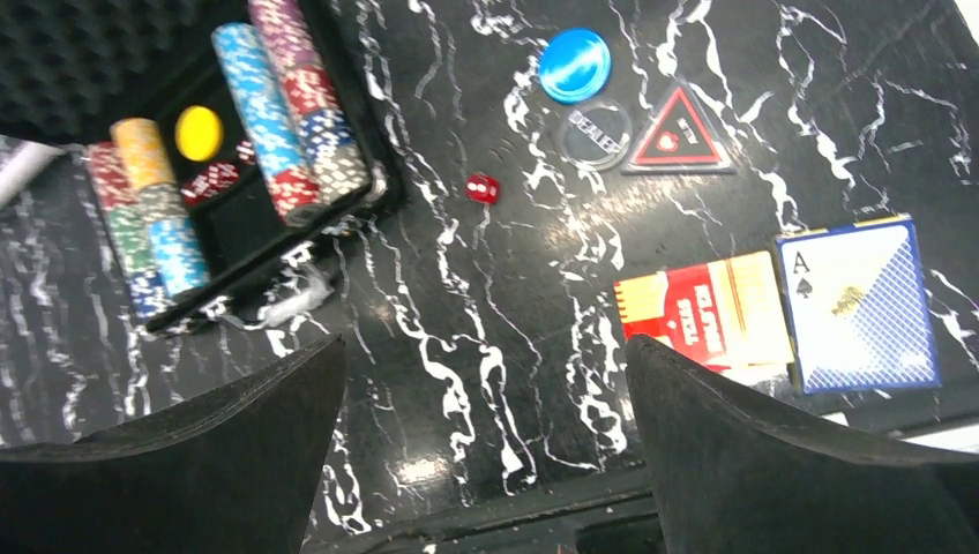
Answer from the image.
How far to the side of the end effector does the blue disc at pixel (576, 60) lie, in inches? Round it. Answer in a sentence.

The sideways correction needed to align the end effector with the blue disc at pixel (576, 60) is 3 inches right.

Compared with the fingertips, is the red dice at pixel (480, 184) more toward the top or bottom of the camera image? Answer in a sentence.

The red dice at pixel (480, 184) is nearer the top of the camera image than the fingertips.

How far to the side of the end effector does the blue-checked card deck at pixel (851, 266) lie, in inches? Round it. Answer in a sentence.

The sideways correction needed to align the end effector with the blue-checked card deck at pixel (851, 266) is 8 inches right.

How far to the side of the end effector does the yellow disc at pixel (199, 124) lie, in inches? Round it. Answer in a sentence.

The sideways correction needed to align the end effector with the yellow disc at pixel (199, 124) is 10 inches left.

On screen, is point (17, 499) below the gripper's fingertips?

Yep.

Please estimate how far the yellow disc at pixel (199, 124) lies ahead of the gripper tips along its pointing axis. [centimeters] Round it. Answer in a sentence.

Depth-wise, along the approach, the yellow disc at pixel (199, 124) lies in front of the fingers by 33 centimeters.

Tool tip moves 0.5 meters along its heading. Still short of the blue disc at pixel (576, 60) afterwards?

nope

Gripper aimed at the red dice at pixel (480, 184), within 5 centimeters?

nope

